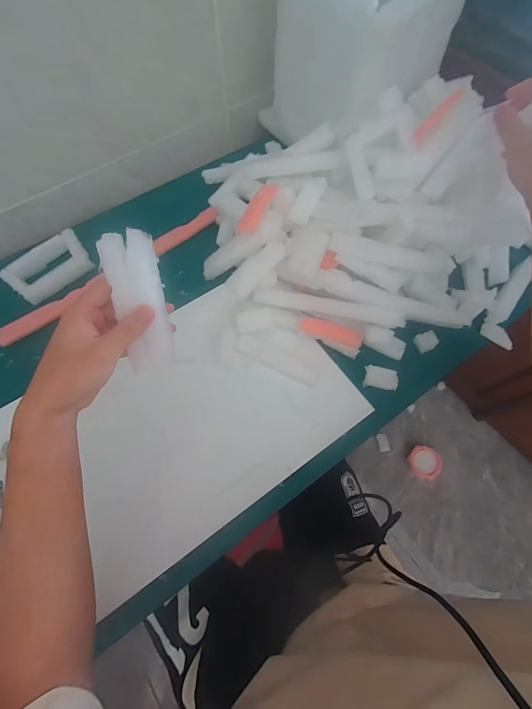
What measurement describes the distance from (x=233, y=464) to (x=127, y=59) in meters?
0.666

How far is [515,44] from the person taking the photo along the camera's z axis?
63.3 centimetres

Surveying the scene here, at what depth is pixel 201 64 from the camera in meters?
0.571

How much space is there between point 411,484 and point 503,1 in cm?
120.1

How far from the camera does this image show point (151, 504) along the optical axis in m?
0.502

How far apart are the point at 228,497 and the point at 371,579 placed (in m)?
0.243

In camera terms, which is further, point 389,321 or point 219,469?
point 219,469

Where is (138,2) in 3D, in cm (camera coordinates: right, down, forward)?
(-18.6, -51.2, 47.6)

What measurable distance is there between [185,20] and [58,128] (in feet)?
0.860

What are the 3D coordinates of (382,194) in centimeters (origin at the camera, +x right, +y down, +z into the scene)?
(16.5, -22.6, 46.3)

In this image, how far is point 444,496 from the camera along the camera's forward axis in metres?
1.092

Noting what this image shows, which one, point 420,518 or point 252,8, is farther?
point 420,518

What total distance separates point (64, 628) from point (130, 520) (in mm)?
222

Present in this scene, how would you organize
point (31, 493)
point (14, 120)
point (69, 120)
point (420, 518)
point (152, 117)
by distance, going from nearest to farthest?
point (31, 493) → point (14, 120) → point (69, 120) → point (152, 117) → point (420, 518)

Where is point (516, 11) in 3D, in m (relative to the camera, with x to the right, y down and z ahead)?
(0.461, -0.632, 0.602)

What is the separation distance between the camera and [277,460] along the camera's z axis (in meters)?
0.523

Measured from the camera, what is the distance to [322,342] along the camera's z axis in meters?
0.484

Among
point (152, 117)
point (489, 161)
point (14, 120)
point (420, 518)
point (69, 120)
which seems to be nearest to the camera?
point (489, 161)

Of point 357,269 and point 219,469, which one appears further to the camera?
point 219,469

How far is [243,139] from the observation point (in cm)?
72.0

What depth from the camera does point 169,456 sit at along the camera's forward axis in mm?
511

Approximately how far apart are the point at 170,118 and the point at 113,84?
0.342 feet

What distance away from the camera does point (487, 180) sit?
44.0 centimetres
